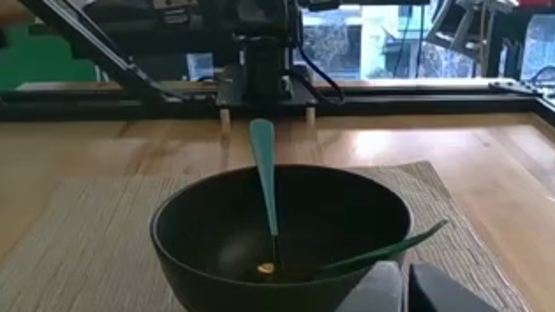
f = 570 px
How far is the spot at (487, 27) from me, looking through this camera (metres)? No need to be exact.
It's roughly 2.66 metres from the lens.

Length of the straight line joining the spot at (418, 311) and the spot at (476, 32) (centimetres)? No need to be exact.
About 305 centimetres, straight-line.

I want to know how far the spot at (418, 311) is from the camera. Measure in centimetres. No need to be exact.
About 9 centimetres.

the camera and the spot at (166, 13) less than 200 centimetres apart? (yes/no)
yes

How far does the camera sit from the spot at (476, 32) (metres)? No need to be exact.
I'd say 2.89 metres.

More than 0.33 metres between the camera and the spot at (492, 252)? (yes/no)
yes

